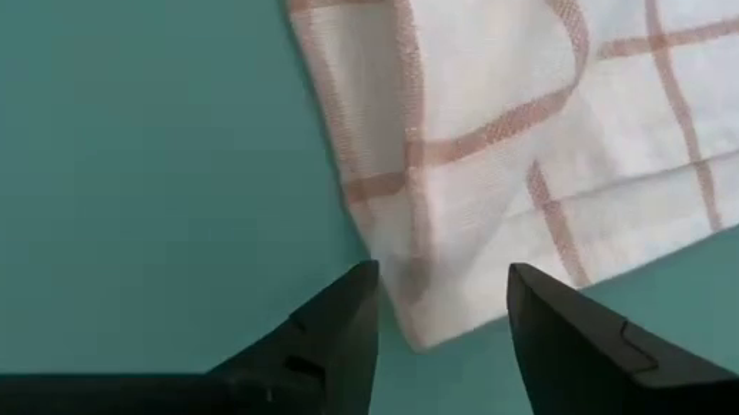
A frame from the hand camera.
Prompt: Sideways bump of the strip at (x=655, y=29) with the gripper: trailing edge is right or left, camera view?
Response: Left

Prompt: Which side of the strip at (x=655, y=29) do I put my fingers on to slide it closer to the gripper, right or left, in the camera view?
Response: Right

